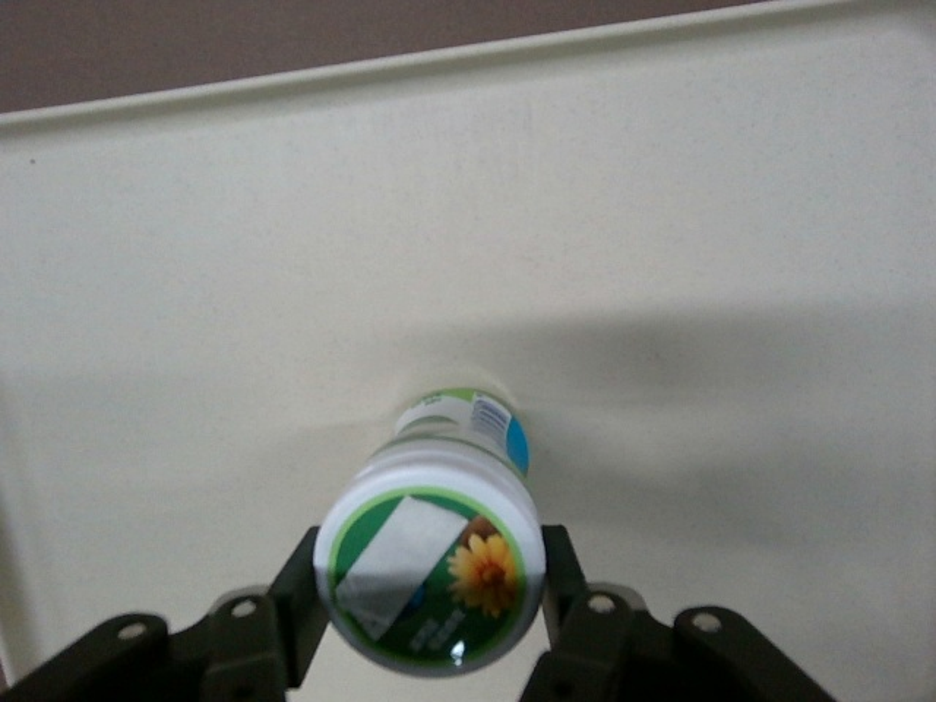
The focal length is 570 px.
Operator: What distance is the large flat cream-beige tray near (704, 204) from the camera at?
Robot: 19.1 centimetres
Operator: Where do I need to move, side to side and up and down, to be pointing at the large flat cream-beige tray near (704, 204)?
Robot: right: 8.7 centimetres and up: 9.8 centimetres
